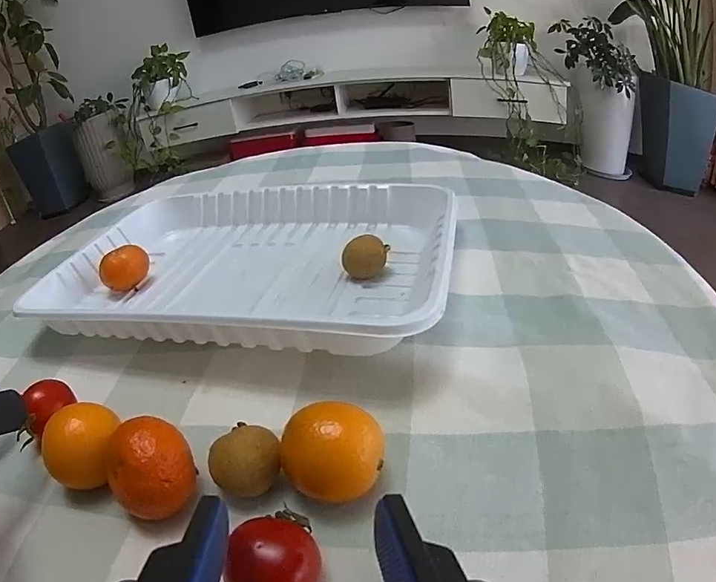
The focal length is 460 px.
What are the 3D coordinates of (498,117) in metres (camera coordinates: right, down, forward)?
(0.669, -0.842, 1.992)

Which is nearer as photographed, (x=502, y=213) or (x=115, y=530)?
(x=115, y=530)

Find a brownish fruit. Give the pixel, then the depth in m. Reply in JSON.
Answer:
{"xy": [245, 459], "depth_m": 0.143}

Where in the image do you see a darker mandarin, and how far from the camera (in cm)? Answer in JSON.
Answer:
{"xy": [150, 465], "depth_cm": 13.2}

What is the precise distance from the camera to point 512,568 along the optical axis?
0.394 feet

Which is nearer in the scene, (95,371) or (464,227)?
(95,371)

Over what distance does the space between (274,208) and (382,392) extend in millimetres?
233

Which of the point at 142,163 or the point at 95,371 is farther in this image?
the point at 142,163

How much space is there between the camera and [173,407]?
19.9 centimetres

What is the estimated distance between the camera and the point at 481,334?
0.734ft

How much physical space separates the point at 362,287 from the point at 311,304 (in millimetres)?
32

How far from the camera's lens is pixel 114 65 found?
6.606ft

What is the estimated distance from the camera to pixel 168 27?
1925 mm

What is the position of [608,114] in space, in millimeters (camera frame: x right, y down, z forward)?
(1175, -883, 1801)

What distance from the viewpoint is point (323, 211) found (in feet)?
1.208

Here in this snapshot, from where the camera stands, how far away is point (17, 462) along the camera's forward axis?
0.174m

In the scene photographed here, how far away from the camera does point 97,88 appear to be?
207.7cm

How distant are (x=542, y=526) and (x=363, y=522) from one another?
0.063m

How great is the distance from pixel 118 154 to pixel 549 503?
8.259ft
